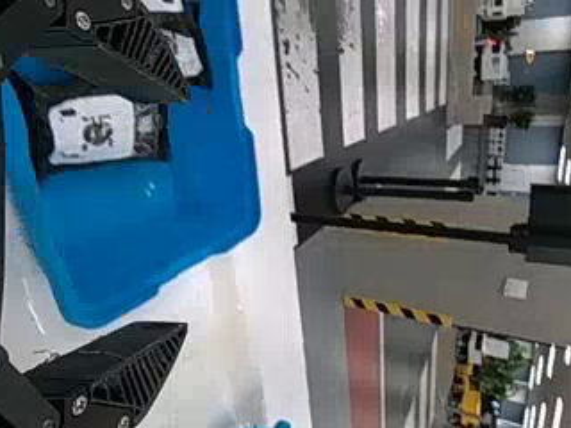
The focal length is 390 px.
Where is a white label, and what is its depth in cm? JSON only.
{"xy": [93, 120], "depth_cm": 29.6}
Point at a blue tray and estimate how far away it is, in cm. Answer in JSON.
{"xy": [127, 220], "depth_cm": 39.2}
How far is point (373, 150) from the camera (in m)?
3.294
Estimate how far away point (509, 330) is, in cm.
242.6
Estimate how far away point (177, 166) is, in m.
0.441
